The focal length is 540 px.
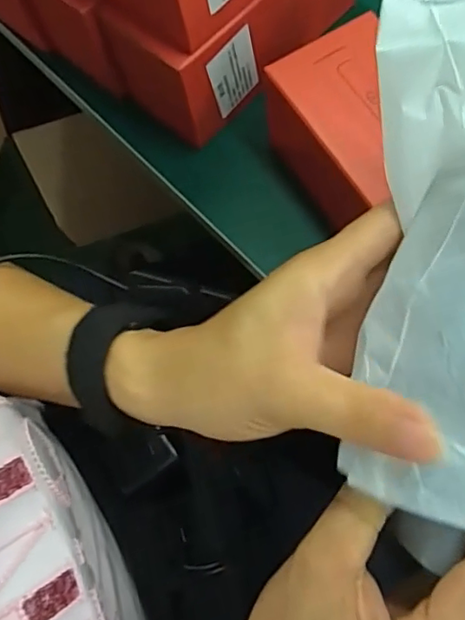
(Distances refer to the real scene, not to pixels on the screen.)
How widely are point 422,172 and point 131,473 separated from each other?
0.958 feet

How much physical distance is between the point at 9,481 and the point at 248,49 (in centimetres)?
29.7

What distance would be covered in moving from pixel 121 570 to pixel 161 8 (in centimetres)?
35.9

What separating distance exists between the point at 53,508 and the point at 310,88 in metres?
0.273

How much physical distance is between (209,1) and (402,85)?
0.178 m

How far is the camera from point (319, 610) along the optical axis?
0.627ft

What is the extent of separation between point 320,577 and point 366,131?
9.83 inches

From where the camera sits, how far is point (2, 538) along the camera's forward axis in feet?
0.740

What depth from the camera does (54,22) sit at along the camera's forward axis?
40.1cm

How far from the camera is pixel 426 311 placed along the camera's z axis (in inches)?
7.12

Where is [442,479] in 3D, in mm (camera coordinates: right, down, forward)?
(71, 57, 176)

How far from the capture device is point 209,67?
0.353 metres

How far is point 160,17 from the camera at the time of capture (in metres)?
0.349

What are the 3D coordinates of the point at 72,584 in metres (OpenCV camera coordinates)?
(-0.065, 0.116, 0.239)

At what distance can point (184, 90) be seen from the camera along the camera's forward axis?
1.163 feet

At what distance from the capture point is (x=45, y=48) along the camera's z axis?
0.441 meters

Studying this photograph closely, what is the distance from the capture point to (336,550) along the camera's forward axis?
198mm

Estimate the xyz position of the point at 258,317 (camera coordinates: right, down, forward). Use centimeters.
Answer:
(1.2, 0.3, 21.0)
